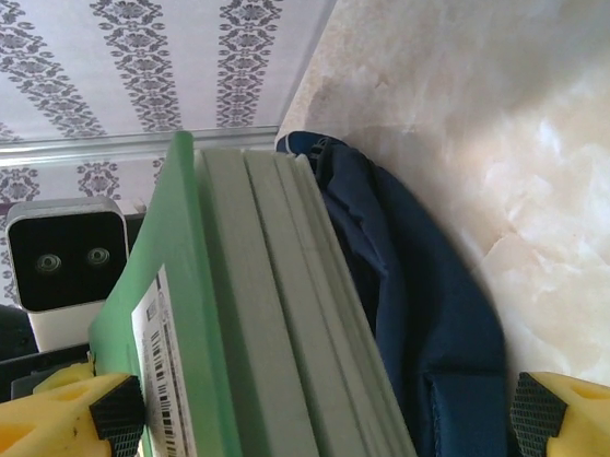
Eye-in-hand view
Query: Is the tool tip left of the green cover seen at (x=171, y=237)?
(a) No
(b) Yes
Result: a
